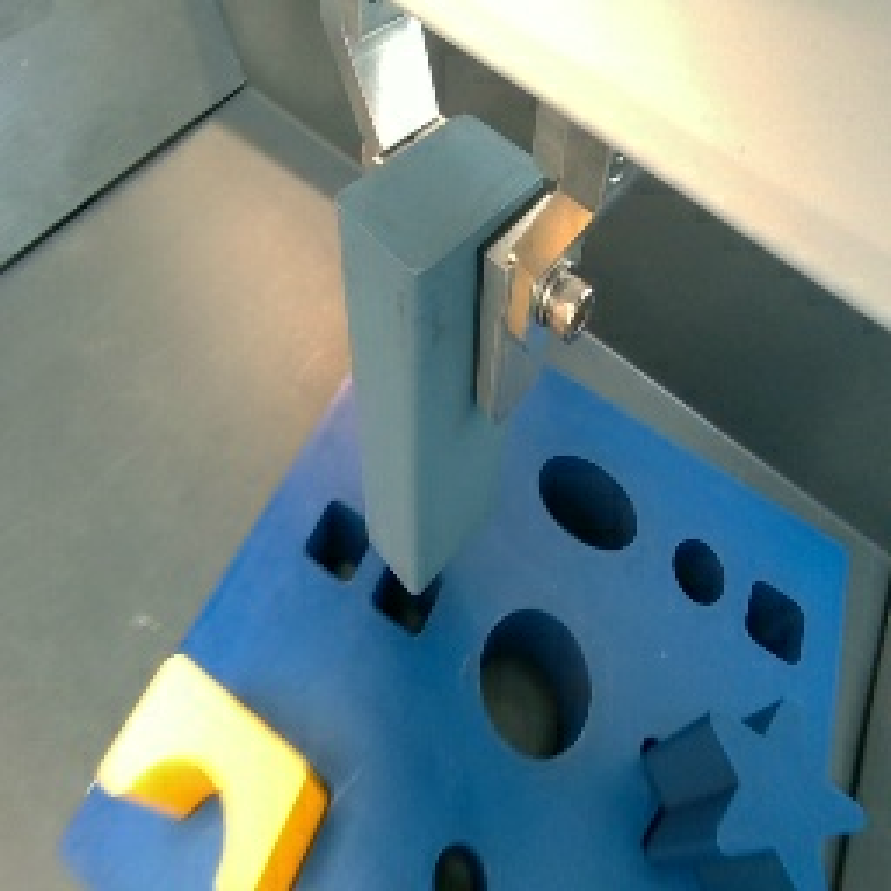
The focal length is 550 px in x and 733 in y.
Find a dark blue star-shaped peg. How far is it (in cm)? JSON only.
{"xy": [746, 805], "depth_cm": 14.8}
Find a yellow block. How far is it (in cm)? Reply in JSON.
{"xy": [186, 739], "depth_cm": 14.6}
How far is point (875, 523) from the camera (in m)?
0.29
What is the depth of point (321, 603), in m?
0.22
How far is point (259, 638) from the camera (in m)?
0.21
